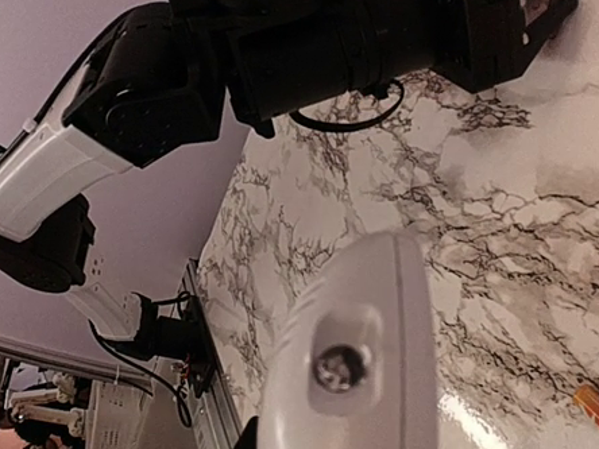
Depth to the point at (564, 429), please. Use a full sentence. From the viewpoint of this photo, the point at (564, 429) is 181 mm away.
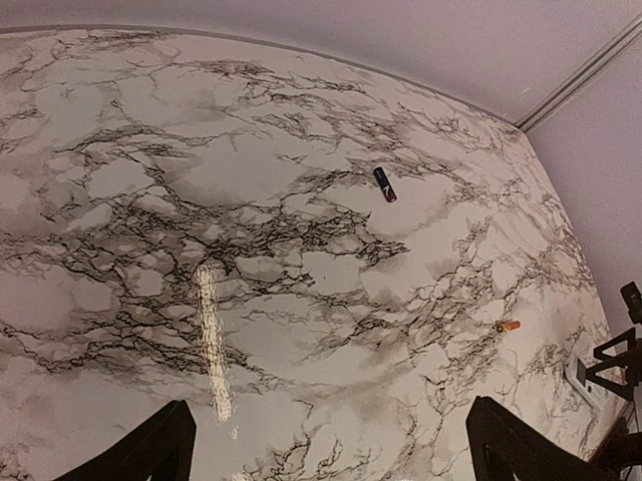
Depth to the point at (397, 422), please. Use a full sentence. From the viewpoint of this photo, the point at (397, 422) is 264 mm away.
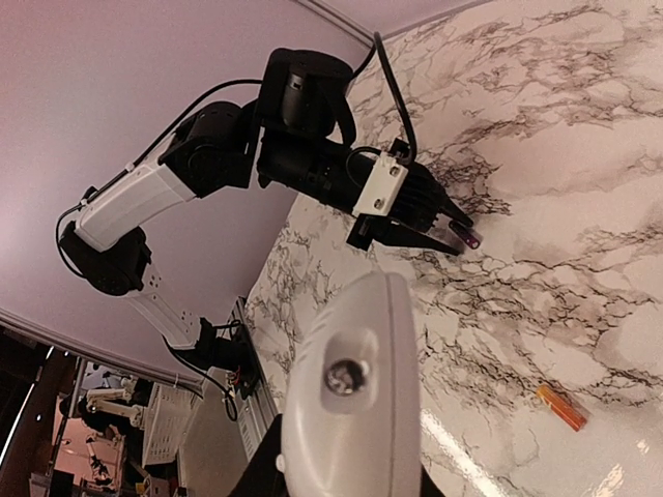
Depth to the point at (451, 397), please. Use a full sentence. From the viewpoint of this photo, the point at (451, 397) is 271 mm away.
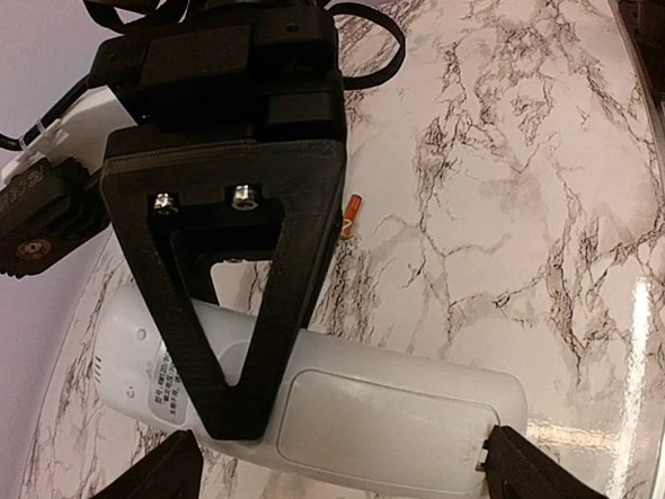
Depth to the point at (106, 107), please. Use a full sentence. From the viewpoint of this photo, the point at (106, 107) is 103 mm away.
